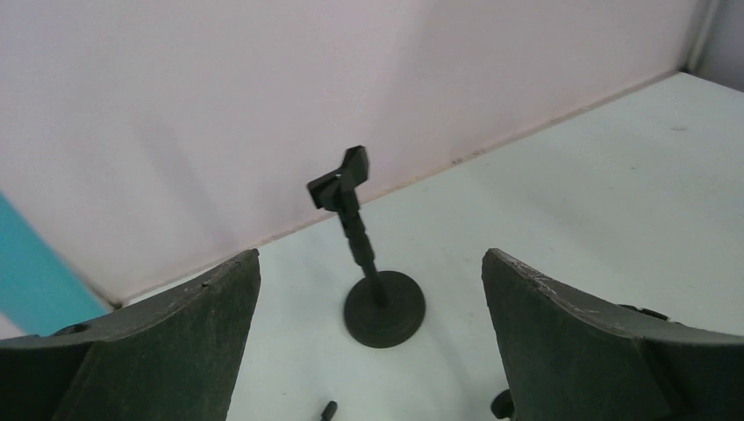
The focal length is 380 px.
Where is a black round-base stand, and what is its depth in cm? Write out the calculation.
Location: (381, 326)
Endpoints: (347, 325), (422, 294)
Apparent span = √((422 - 347)² + (325 - 294)²) = 81 px
True span ≈ 10.6 cm
Distance from the camera = focal length × true span / apparent span = 380 × 10.6 / 81 = 49.7 cm
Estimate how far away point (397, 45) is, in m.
0.55
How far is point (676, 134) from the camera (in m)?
0.61
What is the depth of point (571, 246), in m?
0.51
